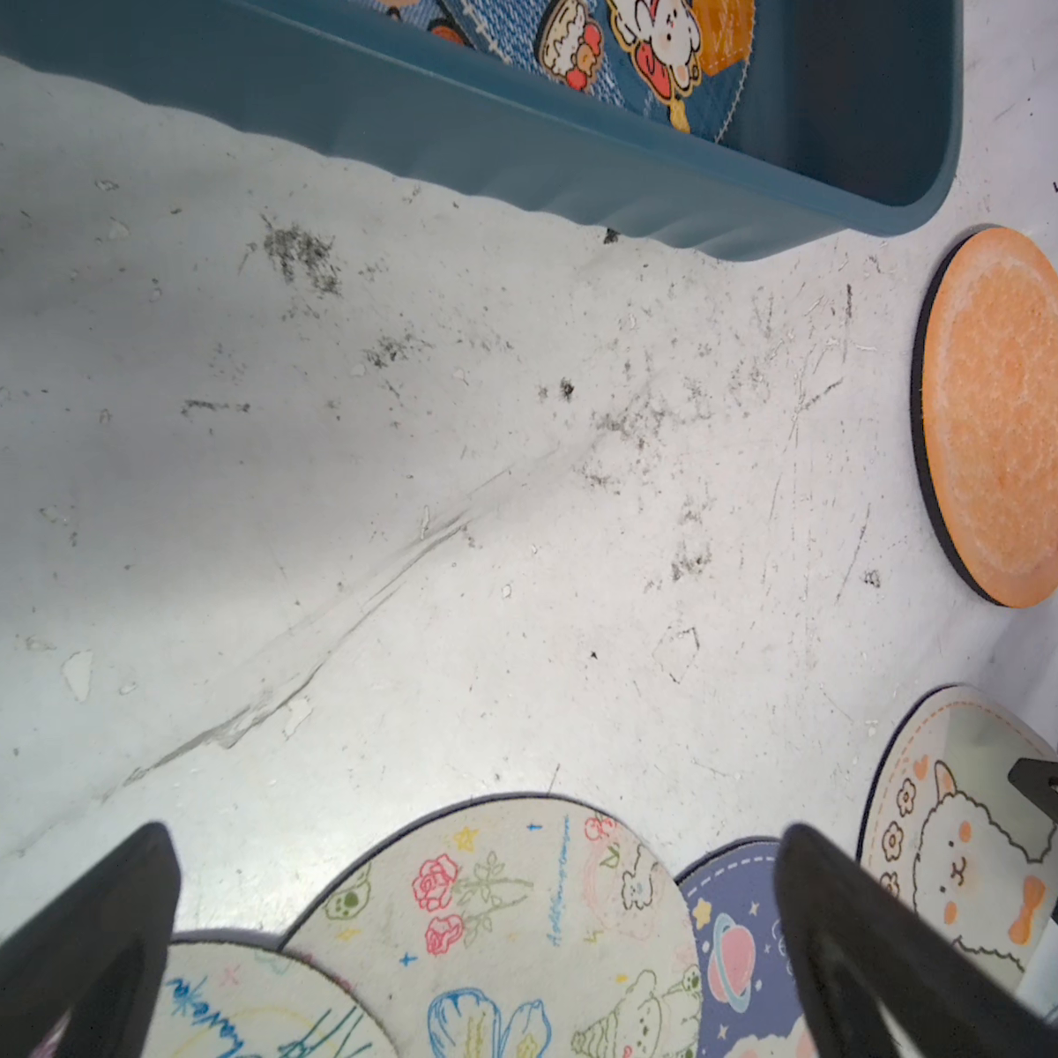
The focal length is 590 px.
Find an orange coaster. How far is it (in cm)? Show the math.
Pixel: (1001, 343)
Opposite edges: (1000, 228), (1006, 605)
Size in pixels = √((1006 - 1000)² + (605 - 228)²) = 377 px
Real size ≈ 21.1 cm
Distance = focal length × real size / size in pixels = 590 × 21.1 / 377 = 33.0 cm
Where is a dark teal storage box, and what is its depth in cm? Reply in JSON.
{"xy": [836, 152], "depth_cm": 23.7}
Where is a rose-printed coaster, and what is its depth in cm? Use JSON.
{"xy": [507, 935], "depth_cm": 19.7}
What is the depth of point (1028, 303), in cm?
37.1
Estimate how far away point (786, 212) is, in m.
0.175
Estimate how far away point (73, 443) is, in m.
0.146
